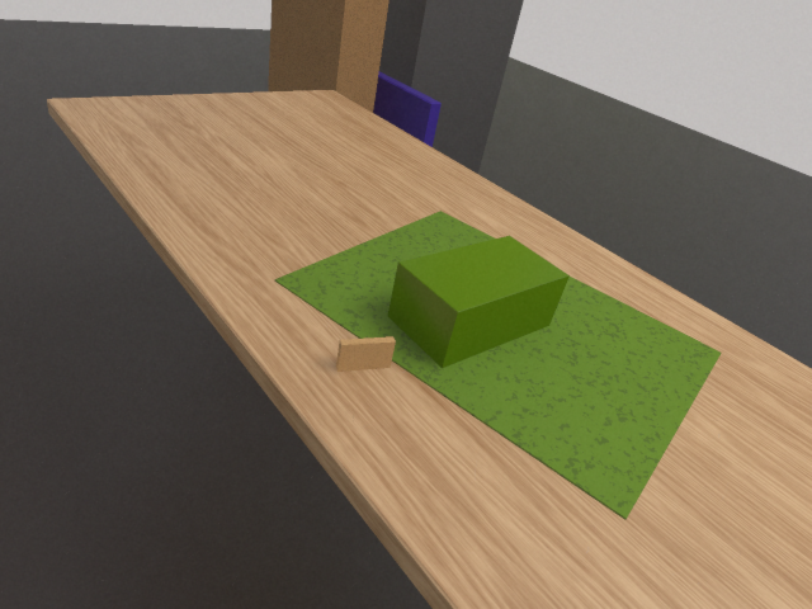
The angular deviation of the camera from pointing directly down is 56°.
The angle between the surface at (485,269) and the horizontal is 0°.
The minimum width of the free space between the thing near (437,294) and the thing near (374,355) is 1.7 inches.
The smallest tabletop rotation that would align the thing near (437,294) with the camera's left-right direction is 37°.
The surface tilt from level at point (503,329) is 90°.
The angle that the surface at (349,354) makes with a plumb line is 0°.
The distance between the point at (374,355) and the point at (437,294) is 3.3 inches.
